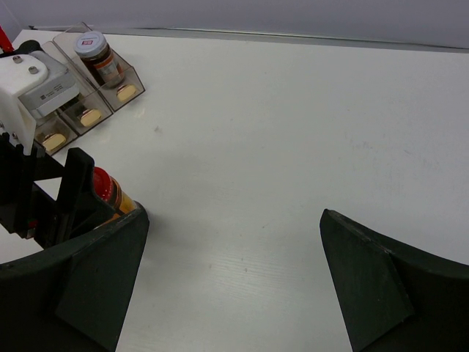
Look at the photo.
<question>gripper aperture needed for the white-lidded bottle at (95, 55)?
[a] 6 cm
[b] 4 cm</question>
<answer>a</answer>
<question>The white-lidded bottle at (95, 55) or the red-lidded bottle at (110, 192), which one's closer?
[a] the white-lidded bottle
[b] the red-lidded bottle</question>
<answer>b</answer>
